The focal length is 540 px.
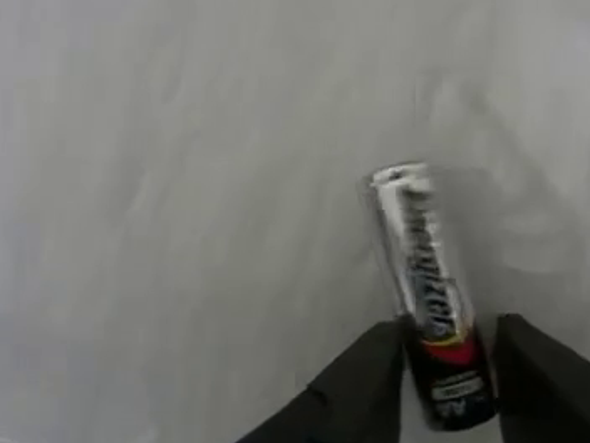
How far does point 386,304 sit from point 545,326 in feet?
0.095

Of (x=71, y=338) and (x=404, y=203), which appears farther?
(x=71, y=338)

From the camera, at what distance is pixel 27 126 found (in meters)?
0.112

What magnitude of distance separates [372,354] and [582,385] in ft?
0.103

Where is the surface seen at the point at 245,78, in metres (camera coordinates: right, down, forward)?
(-0.008, -0.026, 0.102)

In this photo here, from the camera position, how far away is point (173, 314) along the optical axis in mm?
106

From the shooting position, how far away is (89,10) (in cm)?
10.9

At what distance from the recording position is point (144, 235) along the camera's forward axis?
0.107 meters

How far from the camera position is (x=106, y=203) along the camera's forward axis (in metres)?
0.109

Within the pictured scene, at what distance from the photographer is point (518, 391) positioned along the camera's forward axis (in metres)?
0.081

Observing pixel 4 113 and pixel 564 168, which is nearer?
pixel 564 168

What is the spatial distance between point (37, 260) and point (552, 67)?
101mm

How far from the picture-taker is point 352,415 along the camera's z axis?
0.065 metres

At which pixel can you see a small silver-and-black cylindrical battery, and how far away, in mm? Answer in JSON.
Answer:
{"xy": [431, 296], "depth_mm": 89}

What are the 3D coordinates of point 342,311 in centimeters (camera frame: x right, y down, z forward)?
(0.9, 1.6, 9.8)

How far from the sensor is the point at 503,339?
8.9 centimetres
